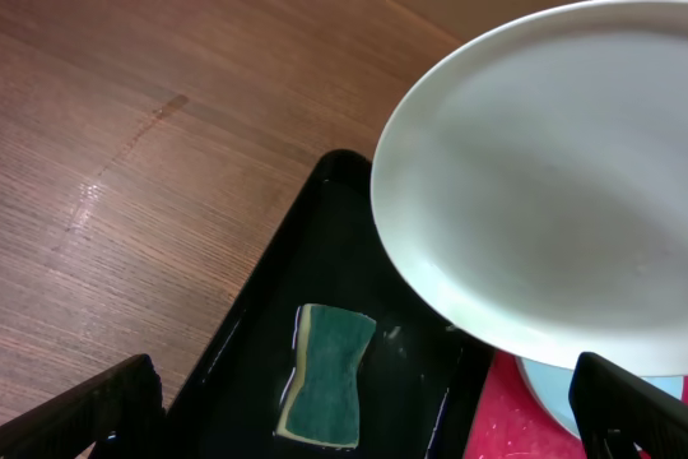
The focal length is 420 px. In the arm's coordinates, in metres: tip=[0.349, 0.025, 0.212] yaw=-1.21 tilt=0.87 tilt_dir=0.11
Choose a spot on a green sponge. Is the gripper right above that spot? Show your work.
Green sponge: pixel (319, 421)
Going straight down, the gripper lands at: (272, 388)
Gap right in the image ≈ 0.035 m
Gap up in the image ≈ -0.022 m
Image right, in the arm's axes = (cos(yaw), sin(yaw)) = (cos(-1.21), sin(-1.21)) = (0.353, -0.936)
Image up, in the arm's axes = (-sin(yaw), cos(yaw)) = (0.936, 0.353)
Move = gap right × image right + gap up × image up = 0.035 × (0.353, -0.936) + (-0.022) × (0.936, 0.353) = (-0.008, -0.041) m
Target = tip + move = (0.349, 0.025) + (-0.008, -0.041) = (0.341, -0.016) m
Distance to move = √((-0.008)² + (-0.041)²) = 0.042 m
Lined up (within 0.02 m)? 0.042 ≥ 0.02, so no
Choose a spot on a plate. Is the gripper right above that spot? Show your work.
Plate: pixel (573, 184)
Going straight down, the gripper lands at: (272, 388)
Gap right in the image ≈ 0.108 m
Gap up in the image ≈ 0.084 m
Image right, in the arm's axes = (cos(yaw), sin(yaw)) = (cos(-1.21), sin(-1.21)) = (0.353, -0.936)
Image up, in the arm's axes = (-sin(yaw), cos(yaw)) = (0.936, 0.353)
Move = gap right × image right + gap up × image up = 0.108 × (0.353, -0.936) + 0.084 × (0.936, 0.353) = (0.117, -0.071) m
Target = tip + move = (0.349, 0.025) + (0.117, -0.071) = (0.466, -0.046) m
Distance to move = √(0.117² + (-0.071)²) = 0.137 m
Lined up (within 0.02 m)? 0.137 ≥ 0.02, so no
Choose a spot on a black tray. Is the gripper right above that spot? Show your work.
Black tray: pixel (324, 265)
Going straight down, the gripper lands at: (272, 388)
Gap right in the image ≈ 0.033 m
Gap up in the image ≈ 0.093 m
Image right, in the arm's axes = (cos(yaw), sin(yaw)) = (cos(-1.21), sin(-1.21)) = (0.353, -0.936)
Image up, in the arm's axes = (-sin(yaw), cos(yaw)) = (0.936, 0.353)
Move = gap right × image right + gap up × image up = 0.033 × (0.353, -0.936) + 0.093 × (0.936, 0.353) = (0.099, 0.002) m
Target = tip + move = (0.349, 0.025) + (0.099, 0.002) = (0.448, 0.027) m
Distance to move = √(0.099² + 0.002²) = 0.099 m
Lined up (within 0.02 m)? 0.099 ≥ 0.02, so no
